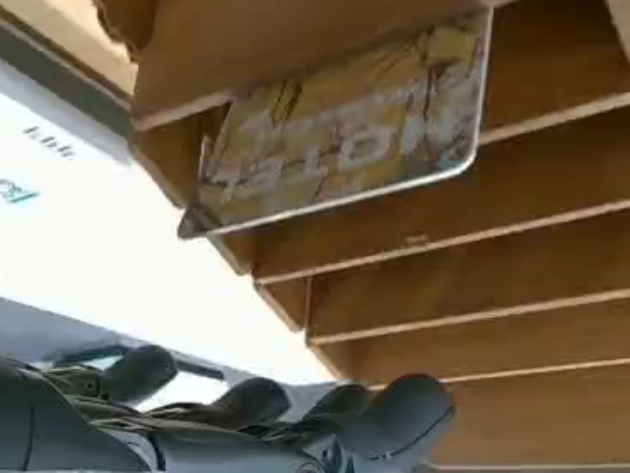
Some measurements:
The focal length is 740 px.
**Question:** Which is at less depth: the point at (485, 219) or the point at (448, 154)?
**Answer:** The point at (448, 154).

**Question:** Could you estimate how far the point at (492, 448) is from the camera, in millimeters?
**Answer:** 220 mm.

**Question:** From the camera, how far is the point at (615, 183), in millimeters?
**Answer:** 149 mm.

**Question:** Could you estimate how far the point at (260, 195) is from the camera, in millimeters?
**Answer:** 121 mm.

**Question:** Can you estimate how far the point at (615, 183) is from the point at (574, 35), in millimeters?
**Answer:** 31 mm.

**Question:** What's the distance between the point at (492, 448) and the point at (236, 93), in millimeters?
**Answer:** 134 mm.

**Question:** From the camera, how far is the point at (574, 35), in millimeters?
**Answer:** 139 mm.

